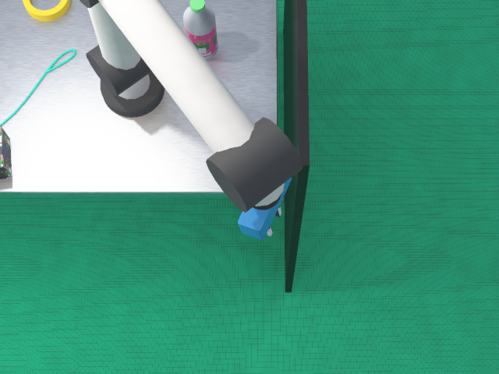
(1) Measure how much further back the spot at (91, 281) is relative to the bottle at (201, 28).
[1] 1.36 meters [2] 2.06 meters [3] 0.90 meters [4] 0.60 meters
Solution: [3] 0.90 meters
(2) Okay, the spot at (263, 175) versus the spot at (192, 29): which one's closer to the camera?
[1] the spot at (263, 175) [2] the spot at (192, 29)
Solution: [1] the spot at (263, 175)
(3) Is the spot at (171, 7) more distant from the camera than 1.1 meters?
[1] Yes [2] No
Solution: [1] Yes
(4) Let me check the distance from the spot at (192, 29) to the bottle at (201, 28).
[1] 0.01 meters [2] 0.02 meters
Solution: [2] 0.02 meters
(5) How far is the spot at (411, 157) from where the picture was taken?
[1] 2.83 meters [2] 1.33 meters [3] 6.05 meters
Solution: [1] 2.83 meters
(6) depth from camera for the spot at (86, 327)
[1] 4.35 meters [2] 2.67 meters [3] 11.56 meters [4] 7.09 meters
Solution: [2] 2.67 meters
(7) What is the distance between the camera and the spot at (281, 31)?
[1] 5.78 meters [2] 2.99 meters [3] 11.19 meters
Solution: [2] 2.99 meters
